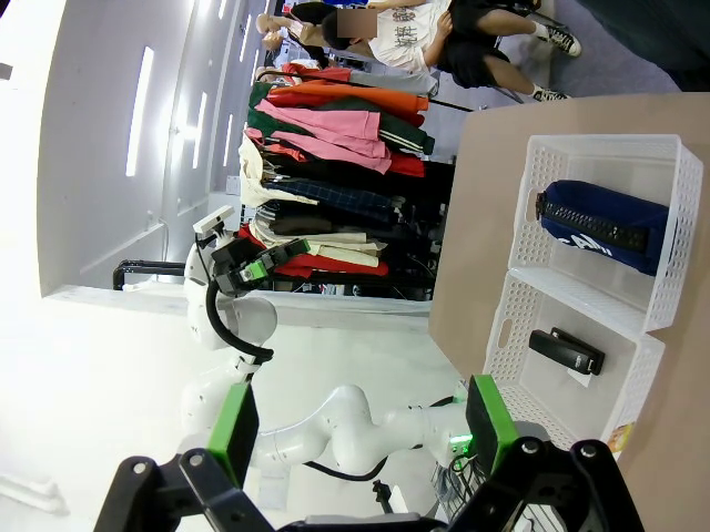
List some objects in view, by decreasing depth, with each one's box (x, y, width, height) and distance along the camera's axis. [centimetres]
1. clothes rack: [271, 272, 165, 17]; 220.4 cm
2. clothes rack: [112, 259, 73, 31]; 205.5 cm
3. plaid shirt: [263, 180, 130, 43]; 194.6 cm
4. orange garment: [271, 80, 157, 36]; 183.9 cm
5. pink jacket: [272, 131, 120, 43]; 178.5 cm
6. pink jacket: [255, 100, 133, 58]; 175.5 cm
7. white plastic basket: [484, 275, 181, 174]; 61.2 cm
8. white plastic basket: [508, 135, 195, 204]; 42.4 cm
9. navy blue pouch: [536, 181, 132, 95]; 34.8 cm

